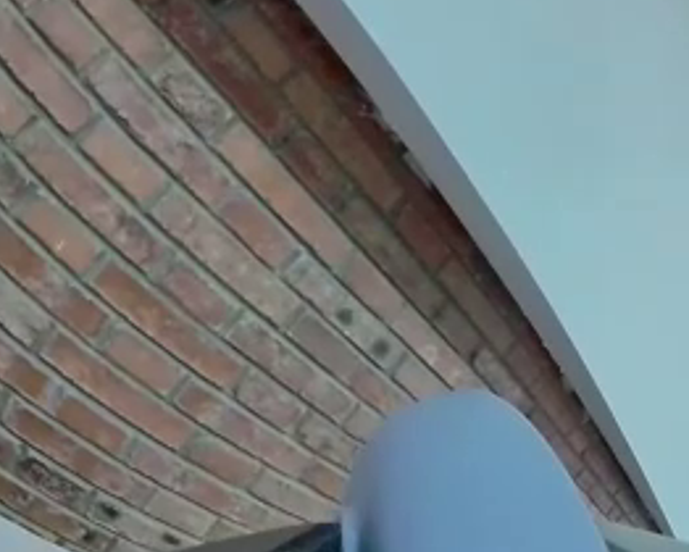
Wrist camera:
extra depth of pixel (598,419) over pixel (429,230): 15.6 centimetres
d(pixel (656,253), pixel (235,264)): 82.9 centimetres
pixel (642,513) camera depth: 122.7 centimetres
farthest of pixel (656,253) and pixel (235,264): pixel (656,253)
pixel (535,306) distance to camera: 67.0 centimetres
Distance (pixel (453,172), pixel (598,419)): 77.4 centimetres
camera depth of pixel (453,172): 54.4 centimetres
